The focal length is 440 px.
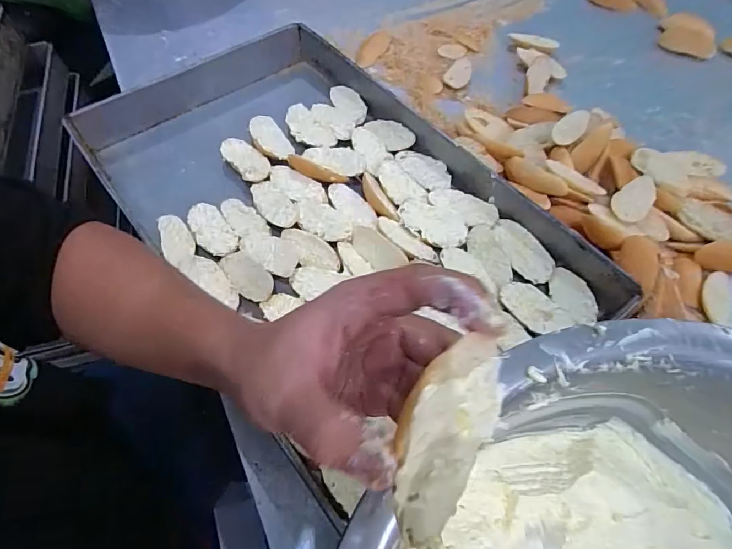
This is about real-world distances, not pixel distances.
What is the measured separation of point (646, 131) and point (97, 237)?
0.716 meters

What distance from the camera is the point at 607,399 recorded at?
0.349m

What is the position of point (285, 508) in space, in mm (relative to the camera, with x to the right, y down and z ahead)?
(-73, 210, 392)

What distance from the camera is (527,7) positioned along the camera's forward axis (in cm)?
78.1

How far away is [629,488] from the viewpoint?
1.201 ft

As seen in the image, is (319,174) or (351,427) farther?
(319,174)

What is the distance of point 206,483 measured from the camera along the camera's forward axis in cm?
47.5

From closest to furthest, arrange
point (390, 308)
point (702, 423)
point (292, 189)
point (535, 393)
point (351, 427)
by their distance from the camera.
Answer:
point (351, 427) → point (390, 308) → point (535, 393) → point (702, 423) → point (292, 189)

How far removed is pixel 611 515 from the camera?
0.343 metres

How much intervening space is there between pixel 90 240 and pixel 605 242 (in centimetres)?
49.1

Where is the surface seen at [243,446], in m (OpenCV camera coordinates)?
(-0.117, 0.163, 0.416)

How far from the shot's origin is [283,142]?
23.49 inches

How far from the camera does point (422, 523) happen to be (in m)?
0.159

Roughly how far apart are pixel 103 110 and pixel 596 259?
618 mm

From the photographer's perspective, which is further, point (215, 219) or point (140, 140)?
point (140, 140)

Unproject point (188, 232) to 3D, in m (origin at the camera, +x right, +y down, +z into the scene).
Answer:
(-0.211, -0.050, 0.519)

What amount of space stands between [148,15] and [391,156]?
0.552 metres

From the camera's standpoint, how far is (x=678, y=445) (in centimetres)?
37.8

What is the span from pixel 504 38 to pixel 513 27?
0.039 meters

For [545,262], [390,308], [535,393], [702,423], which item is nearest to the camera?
[390,308]

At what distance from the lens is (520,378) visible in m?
0.300

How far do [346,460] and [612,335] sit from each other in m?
0.241

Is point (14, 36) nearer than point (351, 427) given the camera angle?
No
